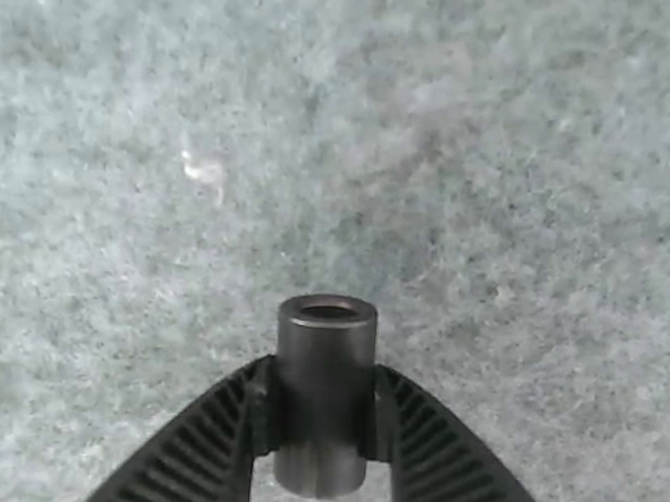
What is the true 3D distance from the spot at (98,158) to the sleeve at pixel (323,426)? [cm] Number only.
7.3
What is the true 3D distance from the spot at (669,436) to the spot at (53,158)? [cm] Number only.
14.6
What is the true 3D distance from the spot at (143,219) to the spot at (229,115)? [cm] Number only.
2.9
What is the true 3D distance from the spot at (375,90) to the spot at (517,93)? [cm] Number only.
2.9
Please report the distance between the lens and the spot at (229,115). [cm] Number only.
13.2
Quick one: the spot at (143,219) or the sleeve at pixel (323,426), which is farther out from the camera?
spot at (143,219)
